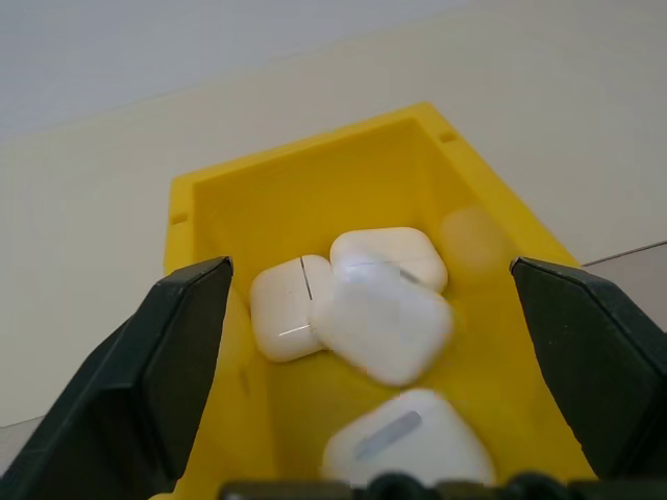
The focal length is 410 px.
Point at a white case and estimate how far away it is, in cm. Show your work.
Location: (415, 436)
Endpoints: (331, 438), (476, 438)
Size in pixels = 476 − 331 = 145 px
Actual size ≈ 5.0 cm
Distance = focal length × actual size / size in pixels = 410 × 5.0 / 145 = 14.1 cm
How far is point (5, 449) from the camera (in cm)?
18.6
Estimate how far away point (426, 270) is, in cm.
17.9
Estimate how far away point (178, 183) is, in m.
0.173
